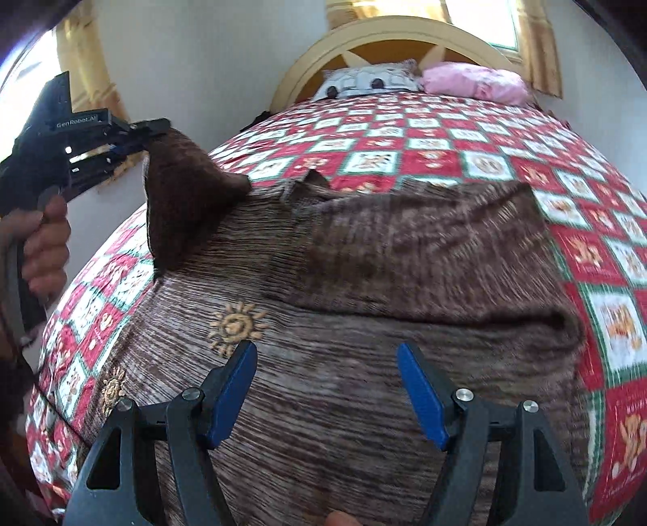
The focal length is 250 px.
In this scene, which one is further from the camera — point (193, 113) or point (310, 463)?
point (193, 113)

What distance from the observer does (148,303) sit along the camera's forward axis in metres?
0.235

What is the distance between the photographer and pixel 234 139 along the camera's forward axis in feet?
2.829

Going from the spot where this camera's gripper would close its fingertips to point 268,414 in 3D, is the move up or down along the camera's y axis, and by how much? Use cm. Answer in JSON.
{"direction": "down", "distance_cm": 4.5}

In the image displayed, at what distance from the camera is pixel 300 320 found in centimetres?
17.7

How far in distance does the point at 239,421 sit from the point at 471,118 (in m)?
0.806

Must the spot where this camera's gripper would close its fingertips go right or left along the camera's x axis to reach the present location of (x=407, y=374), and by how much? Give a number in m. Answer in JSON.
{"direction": "right", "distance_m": 0.033}

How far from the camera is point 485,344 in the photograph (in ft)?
0.392

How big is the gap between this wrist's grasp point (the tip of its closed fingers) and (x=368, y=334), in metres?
0.035

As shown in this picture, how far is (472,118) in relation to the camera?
19.78 inches

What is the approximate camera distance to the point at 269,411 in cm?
13.2

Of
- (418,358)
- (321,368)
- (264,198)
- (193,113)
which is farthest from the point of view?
(193,113)

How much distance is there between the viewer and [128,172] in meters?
1.058

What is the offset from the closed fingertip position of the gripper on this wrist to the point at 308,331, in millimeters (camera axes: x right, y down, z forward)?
(-13, 0, 39)

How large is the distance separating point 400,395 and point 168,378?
0.577 feet

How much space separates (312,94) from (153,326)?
1809 mm

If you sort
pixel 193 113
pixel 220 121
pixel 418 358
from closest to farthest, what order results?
pixel 418 358 → pixel 193 113 → pixel 220 121

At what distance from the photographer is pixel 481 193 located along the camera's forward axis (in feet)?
0.690

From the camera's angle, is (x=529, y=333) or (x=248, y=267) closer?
(x=529, y=333)

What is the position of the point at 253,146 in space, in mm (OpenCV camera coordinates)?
(-227, -415, 675)

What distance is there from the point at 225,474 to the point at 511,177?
1.492 feet

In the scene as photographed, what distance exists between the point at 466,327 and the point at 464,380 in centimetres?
3.5

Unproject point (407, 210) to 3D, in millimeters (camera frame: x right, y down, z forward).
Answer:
(81, -68, 231)

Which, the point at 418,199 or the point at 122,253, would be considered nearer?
the point at 418,199

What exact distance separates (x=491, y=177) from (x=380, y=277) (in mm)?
258

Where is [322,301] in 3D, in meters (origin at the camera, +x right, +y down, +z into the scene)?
(-0.002, 0.017, 0.182)

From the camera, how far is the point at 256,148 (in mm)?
624
